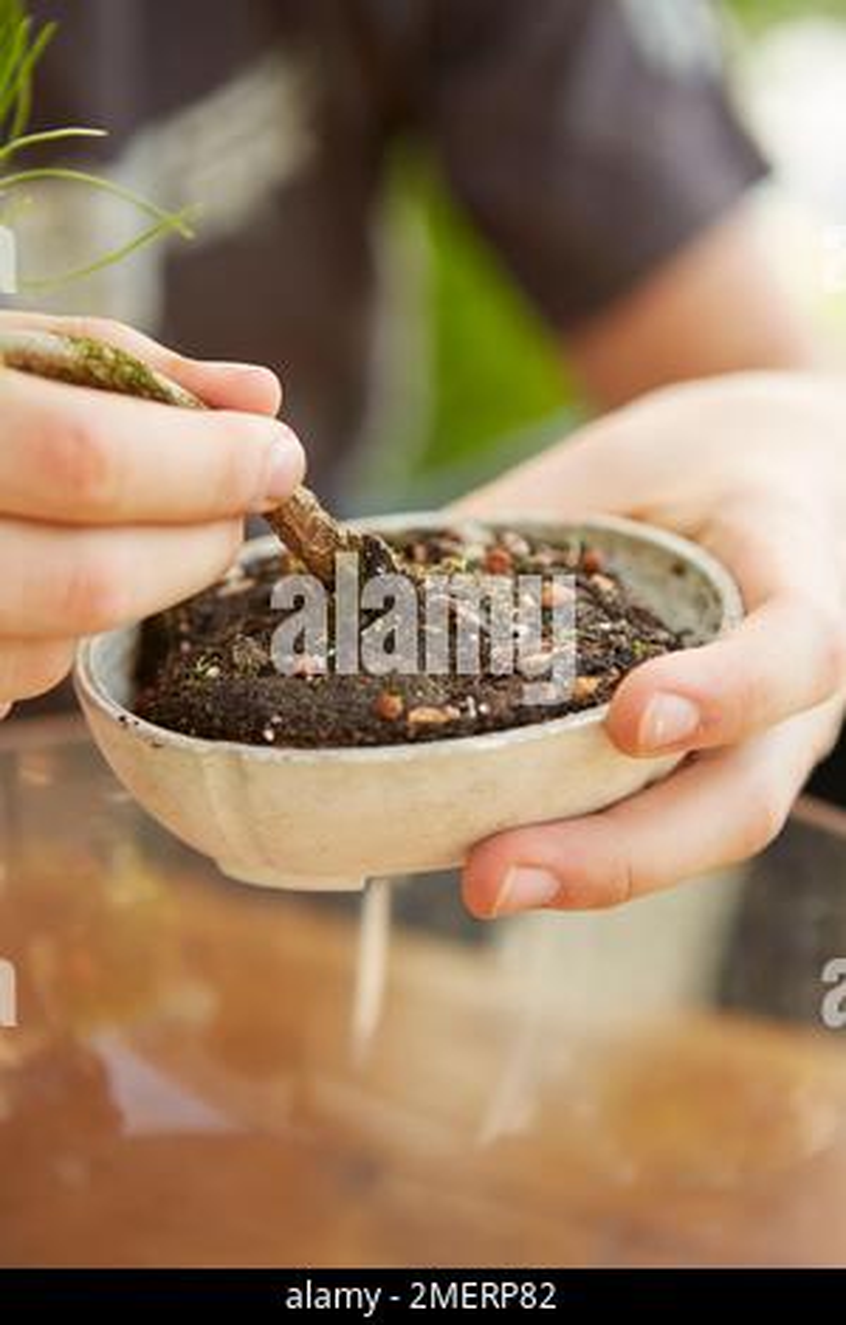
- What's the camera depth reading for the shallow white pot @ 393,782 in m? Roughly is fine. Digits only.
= 0.45
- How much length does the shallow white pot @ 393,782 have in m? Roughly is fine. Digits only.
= 0.11
